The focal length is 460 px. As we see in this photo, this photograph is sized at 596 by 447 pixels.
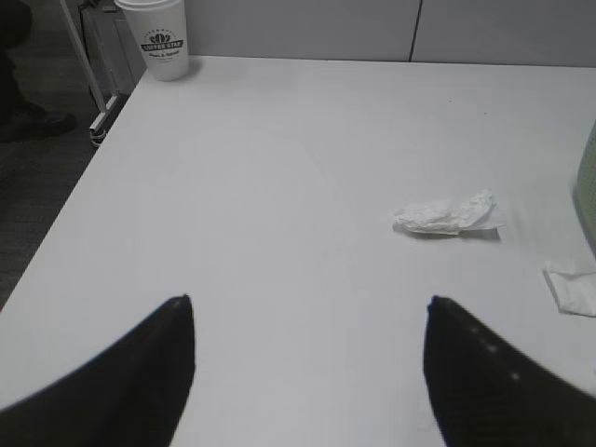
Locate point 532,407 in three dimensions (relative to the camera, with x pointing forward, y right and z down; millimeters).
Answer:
(71, 36, 30)

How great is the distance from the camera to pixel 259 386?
35.0cm

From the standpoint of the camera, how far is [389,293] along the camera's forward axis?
40.8 cm

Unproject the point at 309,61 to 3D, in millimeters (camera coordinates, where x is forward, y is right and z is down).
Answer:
(684, 13, -222)

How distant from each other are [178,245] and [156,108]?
238 mm

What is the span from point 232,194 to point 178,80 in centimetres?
24.4

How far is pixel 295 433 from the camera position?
1.073 ft

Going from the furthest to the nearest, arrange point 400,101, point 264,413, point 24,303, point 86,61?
point 86,61, point 400,101, point 24,303, point 264,413

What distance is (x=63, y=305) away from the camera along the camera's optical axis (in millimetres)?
396

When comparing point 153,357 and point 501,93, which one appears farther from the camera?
point 501,93

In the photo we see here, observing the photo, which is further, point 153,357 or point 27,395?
point 27,395

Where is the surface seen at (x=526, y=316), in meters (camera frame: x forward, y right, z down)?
(0.394, 0.193, 0.090)

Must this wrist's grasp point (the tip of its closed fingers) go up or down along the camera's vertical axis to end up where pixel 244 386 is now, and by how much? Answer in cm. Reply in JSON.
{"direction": "down", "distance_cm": 10.1}

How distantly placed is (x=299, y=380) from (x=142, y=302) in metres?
0.153

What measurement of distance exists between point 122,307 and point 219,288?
0.271 ft

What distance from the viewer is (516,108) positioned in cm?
60.6

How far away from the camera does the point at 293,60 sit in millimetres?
685

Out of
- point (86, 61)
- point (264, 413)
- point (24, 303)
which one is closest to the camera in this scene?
point (264, 413)

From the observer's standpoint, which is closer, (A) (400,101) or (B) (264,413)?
(B) (264,413)

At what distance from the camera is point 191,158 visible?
0.530m

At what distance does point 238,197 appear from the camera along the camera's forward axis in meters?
0.488

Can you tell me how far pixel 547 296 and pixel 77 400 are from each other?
16.60 inches

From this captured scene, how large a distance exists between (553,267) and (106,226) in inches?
16.85

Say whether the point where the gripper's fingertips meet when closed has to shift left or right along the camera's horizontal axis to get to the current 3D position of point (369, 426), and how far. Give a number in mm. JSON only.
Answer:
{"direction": "right", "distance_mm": 47}

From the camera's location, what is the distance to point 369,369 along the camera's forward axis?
36.0cm

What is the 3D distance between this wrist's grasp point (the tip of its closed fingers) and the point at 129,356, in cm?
4.8

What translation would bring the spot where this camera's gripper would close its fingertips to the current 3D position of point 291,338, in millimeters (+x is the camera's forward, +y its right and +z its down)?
(257, -10, 73)
